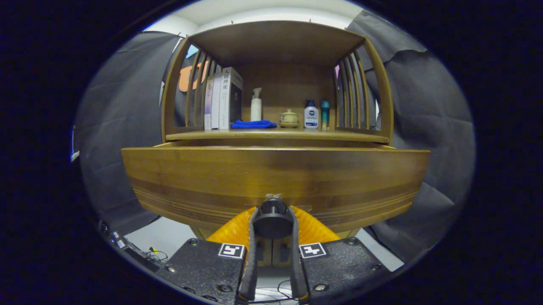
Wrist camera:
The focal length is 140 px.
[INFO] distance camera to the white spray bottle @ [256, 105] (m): 0.52
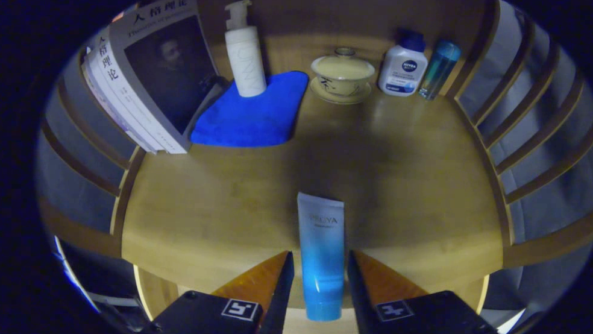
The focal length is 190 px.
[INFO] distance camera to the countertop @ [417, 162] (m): 0.20
